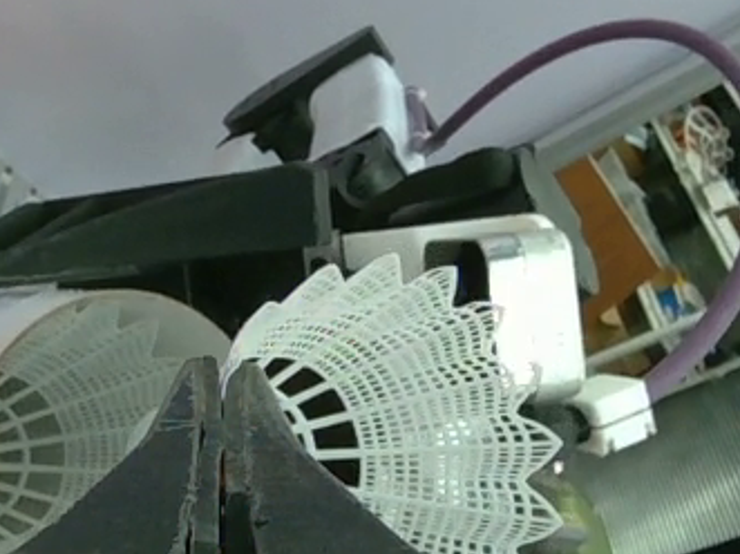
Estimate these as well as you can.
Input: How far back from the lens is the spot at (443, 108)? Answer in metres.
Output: 0.821 metres
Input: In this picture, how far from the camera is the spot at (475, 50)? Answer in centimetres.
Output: 78.7 centimetres
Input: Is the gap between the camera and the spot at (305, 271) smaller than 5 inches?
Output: No
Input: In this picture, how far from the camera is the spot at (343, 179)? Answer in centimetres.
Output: 38.8 centimetres
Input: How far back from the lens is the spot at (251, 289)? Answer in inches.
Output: 11.3 inches
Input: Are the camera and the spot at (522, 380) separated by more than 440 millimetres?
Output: No
